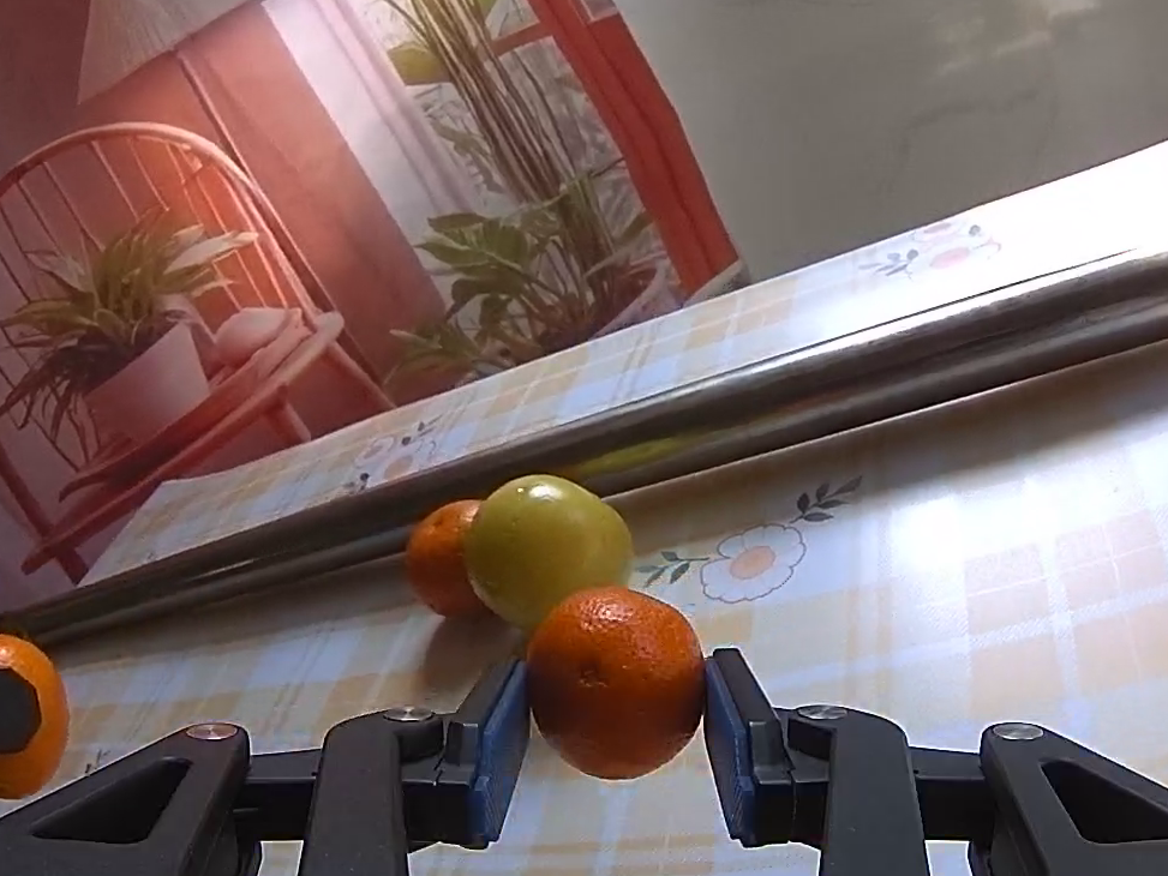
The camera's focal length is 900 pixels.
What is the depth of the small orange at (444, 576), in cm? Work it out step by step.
Actual size ~ 3.5 cm
Edge pixels: (441, 506), (446, 615)
Apparent size = sqrt((446 - 441)**2 + (615 - 506)**2) = 109 px
Distance from the camera = focal length * actual size / apparent size = 900 * 3.5 / 109 = 28.9 cm
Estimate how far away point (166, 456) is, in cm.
90.9
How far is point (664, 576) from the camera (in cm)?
26.5
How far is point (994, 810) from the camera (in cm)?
8.0
